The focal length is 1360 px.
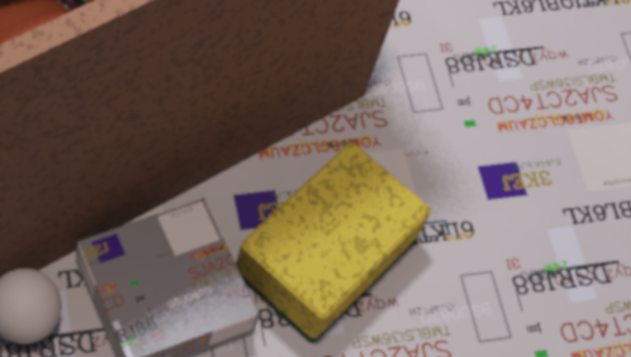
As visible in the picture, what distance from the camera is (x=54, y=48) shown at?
56.6 centimetres

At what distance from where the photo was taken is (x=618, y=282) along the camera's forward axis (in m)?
0.81

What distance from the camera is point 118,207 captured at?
747 millimetres

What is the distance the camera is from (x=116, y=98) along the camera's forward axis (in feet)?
2.10

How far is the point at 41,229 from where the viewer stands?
0.71m

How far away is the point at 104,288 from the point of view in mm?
722

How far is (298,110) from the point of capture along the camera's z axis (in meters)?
0.79

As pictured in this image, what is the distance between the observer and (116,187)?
723 millimetres
